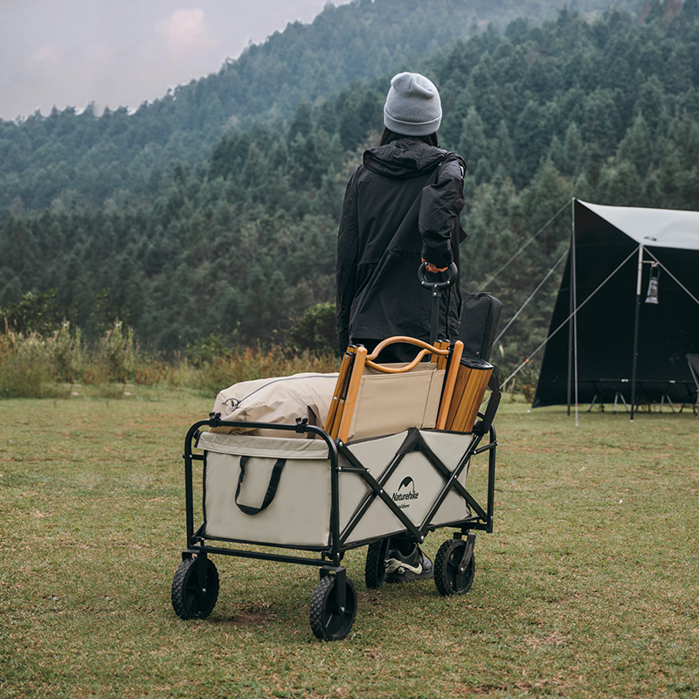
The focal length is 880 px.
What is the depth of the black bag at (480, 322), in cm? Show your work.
Opposite edges: (485, 292), (471, 356)
Real size ≈ 23.0 cm
Size in the image = √((485 - 471)² + (356 - 292)²) = 66 px
Depth = focal length × real size / size in the image = 880 × 23.0 / 66 = 306.7 cm
